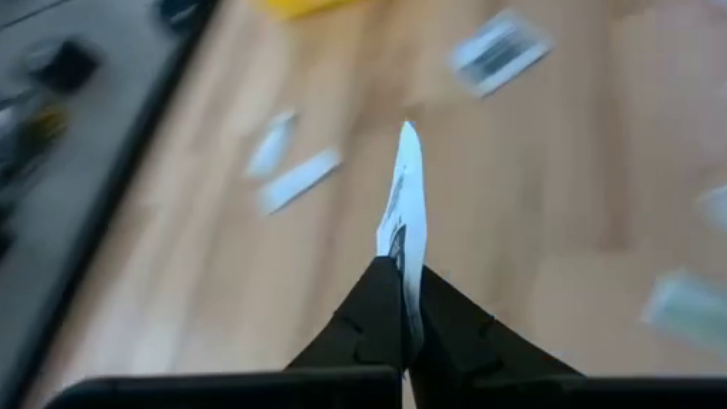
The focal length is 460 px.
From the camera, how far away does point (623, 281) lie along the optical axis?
8.13 inches

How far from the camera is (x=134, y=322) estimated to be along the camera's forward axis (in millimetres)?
337

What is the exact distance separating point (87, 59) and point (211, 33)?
9.298 ft

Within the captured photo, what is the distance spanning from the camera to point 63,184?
7.510 ft

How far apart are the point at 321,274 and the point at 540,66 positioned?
0.613ft

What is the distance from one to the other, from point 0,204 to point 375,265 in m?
3.08

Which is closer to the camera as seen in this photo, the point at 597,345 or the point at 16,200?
the point at 597,345

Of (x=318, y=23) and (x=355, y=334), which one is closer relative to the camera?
(x=355, y=334)

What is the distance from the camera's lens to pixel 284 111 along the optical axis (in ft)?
1.24

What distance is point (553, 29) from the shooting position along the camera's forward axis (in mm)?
294

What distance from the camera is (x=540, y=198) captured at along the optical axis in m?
0.24

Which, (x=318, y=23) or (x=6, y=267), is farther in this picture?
(x=6, y=267)

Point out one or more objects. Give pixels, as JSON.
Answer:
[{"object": "small flat white packet", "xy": [405, 203]}]

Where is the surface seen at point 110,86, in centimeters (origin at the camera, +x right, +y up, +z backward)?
(-143.7, 67.2, -259.6)

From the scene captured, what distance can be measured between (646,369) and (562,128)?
0.13 metres

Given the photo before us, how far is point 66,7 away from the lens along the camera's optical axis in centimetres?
355.4

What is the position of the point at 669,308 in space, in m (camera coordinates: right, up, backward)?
(0.129, -0.044, -0.194)

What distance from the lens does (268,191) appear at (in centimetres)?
34.1
